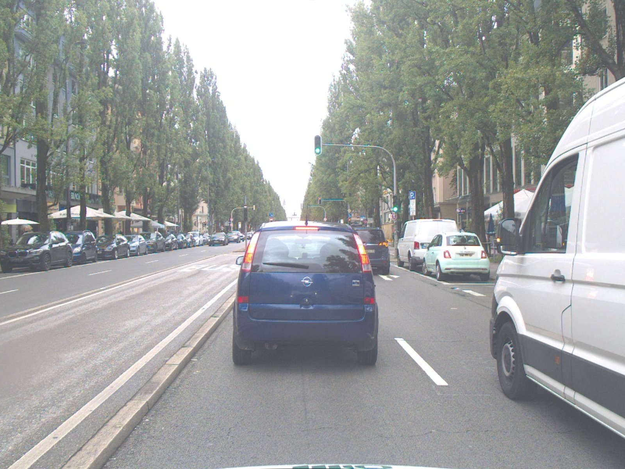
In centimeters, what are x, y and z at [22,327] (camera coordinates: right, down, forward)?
(-437, 133, 950)

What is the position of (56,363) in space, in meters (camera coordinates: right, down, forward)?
(-2.74, 1.32, 6.75)

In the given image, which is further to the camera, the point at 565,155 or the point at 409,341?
the point at 409,341

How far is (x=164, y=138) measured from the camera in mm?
69587

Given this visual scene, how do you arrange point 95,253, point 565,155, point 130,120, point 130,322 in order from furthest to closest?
point 130,120 → point 95,253 → point 130,322 → point 565,155

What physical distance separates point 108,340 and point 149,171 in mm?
55997

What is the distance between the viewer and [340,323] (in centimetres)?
677

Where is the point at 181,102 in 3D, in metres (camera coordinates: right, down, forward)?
(-16.20, -15.64, 77.99)

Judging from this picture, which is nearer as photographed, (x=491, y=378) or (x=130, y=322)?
(x=491, y=378)

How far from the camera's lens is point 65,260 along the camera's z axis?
29.4m

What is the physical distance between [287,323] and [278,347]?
14.4 inches

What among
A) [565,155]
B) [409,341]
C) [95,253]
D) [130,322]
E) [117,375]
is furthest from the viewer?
[95,253]

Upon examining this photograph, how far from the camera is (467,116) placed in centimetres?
2505

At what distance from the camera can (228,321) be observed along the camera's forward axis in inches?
426

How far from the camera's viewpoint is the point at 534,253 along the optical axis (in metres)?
5.55

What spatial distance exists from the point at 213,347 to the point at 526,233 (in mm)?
4472

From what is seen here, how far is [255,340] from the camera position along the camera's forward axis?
677 centimetres

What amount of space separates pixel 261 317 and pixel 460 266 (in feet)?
45.1

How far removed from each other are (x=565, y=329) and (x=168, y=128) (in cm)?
6792

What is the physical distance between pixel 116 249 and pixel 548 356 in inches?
1400

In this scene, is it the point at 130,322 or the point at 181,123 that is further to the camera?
the point at 181,123

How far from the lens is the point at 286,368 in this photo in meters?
6.74

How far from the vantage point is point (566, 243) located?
5.15 m
